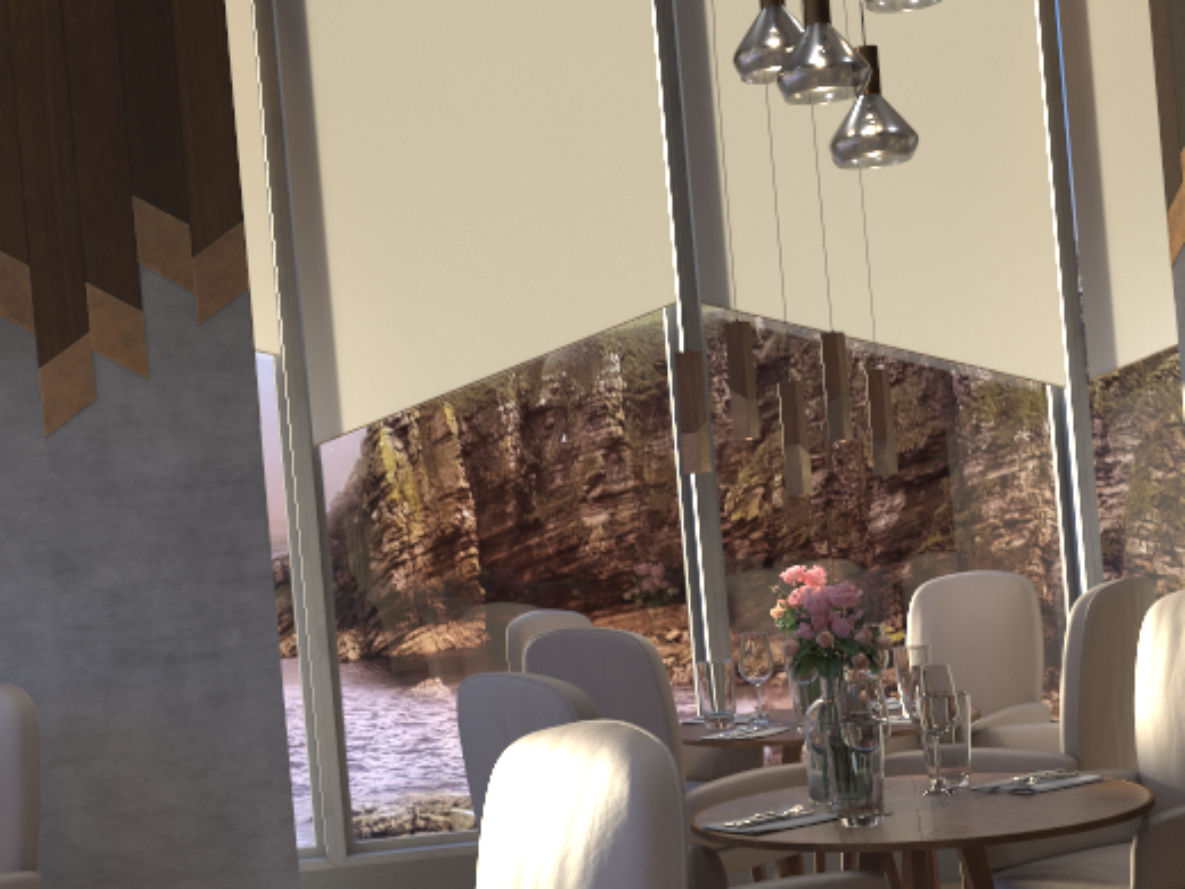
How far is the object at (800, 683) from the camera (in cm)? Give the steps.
Endpoints: (788, 634), (804, 719)
Physical span ≈ 22.3 cm
Span in the image = √((804 − 788)² + (719 − 634)²) = 86 px
Focal length ≈ 2020 px
Depth = focal length × physical span ÷ span in the image = 2020 × 22.3 ÷ 86 = 523.8 cm
